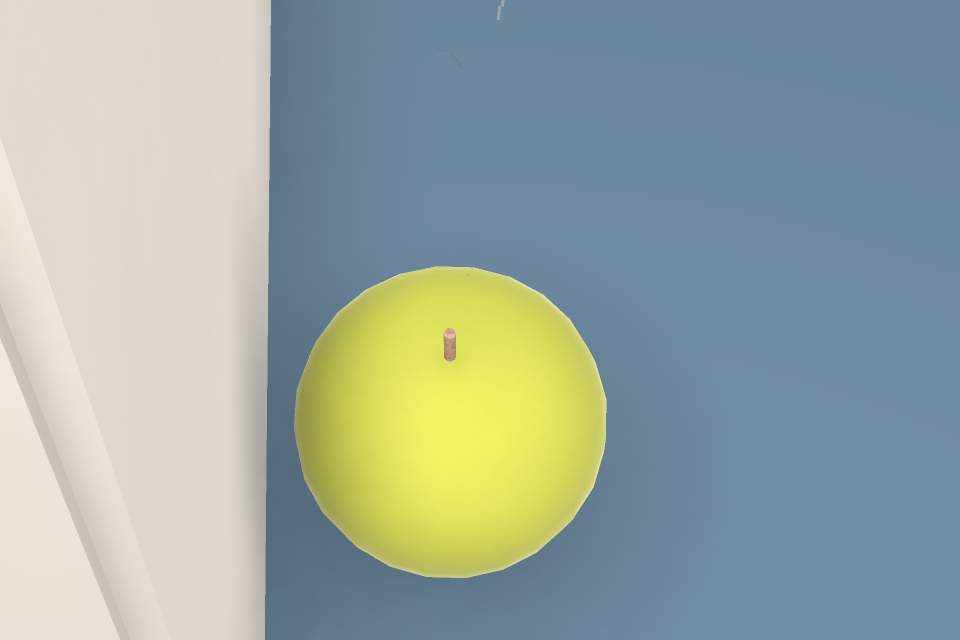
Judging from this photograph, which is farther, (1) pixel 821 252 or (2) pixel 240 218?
(1) pixel 821 252

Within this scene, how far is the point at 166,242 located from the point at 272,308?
207mm

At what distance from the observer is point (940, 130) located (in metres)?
0.565

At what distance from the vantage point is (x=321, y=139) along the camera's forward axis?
562 mm

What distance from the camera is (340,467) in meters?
0.467

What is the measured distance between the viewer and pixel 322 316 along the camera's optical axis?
0.539 metres

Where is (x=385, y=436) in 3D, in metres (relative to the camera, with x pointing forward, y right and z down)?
(0.460, -0.019, 0.024)

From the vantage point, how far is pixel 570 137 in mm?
563

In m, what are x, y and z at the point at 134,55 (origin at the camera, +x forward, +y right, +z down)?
(0.302, -0.047, -0.036)

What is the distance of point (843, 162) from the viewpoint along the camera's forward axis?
0.560 m

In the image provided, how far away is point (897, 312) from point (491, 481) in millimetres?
132

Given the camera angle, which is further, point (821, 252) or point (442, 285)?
point (821, 252)

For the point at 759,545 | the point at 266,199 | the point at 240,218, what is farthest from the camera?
the point at 266,199

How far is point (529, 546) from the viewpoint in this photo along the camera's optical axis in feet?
1.568

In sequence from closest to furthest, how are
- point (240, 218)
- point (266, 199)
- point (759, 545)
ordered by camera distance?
point (240, 218), point (759, 545), point (266, 199)

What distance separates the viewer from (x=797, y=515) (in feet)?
1.691

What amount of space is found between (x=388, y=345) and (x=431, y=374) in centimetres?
1.2

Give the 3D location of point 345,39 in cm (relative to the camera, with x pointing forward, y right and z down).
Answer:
(57.7, -3.5, -7.2)

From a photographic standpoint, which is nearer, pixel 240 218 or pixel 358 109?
pixel 240 218

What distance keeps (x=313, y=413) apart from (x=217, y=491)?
74 mm

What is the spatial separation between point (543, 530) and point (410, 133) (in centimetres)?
13.2

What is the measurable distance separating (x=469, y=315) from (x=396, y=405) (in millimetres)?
25

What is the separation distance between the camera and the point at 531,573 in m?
0.508
